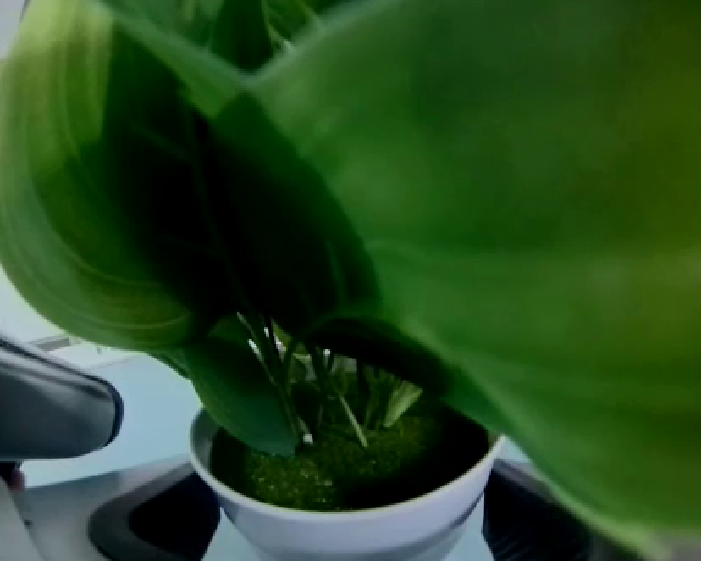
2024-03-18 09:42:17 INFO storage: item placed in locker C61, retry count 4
Tell me whether pixel (148,402) is closer to the camera than pixel (139,426).

No.

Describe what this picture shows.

A close-up view of a potted plant with broad leaves that fill much of the frame, standing on a pale surface.

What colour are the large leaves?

Green

Camera distance of pixel (534,495)? Measure in mm. A rough figure will do.

49 mm.

Which of the small white pot at (347,533) and pixel (264,443) is at the front, depth-wise?

The small white pot at (347,533).

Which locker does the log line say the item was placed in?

The item was placed in locker C61.

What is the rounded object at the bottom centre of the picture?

It is a plant pot.

